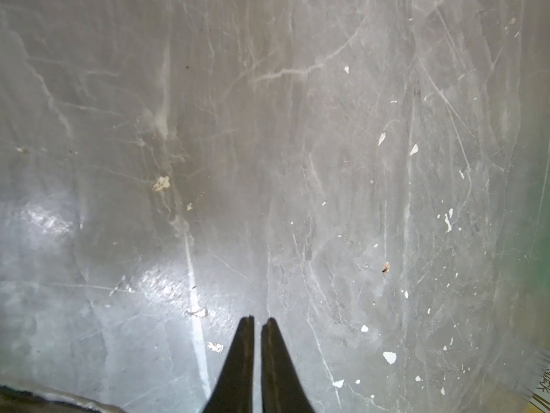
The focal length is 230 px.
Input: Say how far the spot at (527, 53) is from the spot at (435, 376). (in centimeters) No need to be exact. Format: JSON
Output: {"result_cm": 37}
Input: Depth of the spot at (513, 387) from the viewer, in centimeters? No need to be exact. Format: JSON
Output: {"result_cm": 49}
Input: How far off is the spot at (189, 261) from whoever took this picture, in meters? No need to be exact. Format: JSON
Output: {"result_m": 0.14}
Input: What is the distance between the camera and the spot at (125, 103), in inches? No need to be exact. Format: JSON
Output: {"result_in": 4}
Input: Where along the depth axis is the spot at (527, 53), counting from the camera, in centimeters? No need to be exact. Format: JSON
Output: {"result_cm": 28}
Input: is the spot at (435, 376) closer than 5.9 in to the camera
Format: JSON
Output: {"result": false}
